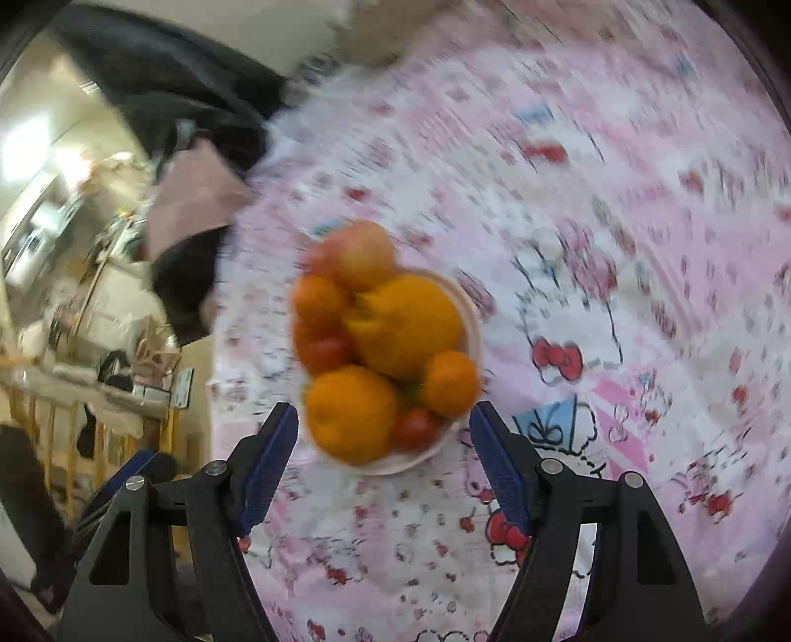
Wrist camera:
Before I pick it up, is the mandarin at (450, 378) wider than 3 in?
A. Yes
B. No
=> B. No
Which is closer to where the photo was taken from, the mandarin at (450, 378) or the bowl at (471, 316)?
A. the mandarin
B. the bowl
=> A. the mandarin
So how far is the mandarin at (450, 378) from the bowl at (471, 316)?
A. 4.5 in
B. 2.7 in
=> B. 2.7 in
